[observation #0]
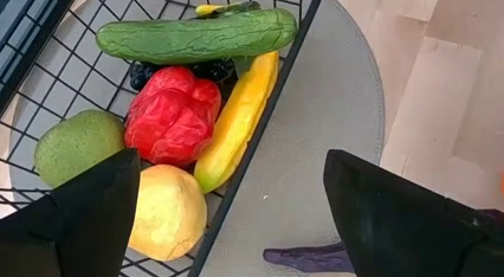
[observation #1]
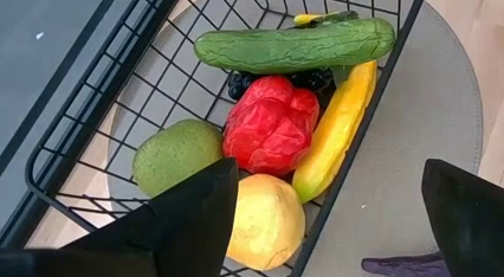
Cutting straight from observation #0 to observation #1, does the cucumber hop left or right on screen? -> right
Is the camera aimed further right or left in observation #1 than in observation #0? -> left
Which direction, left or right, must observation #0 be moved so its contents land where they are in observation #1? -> right
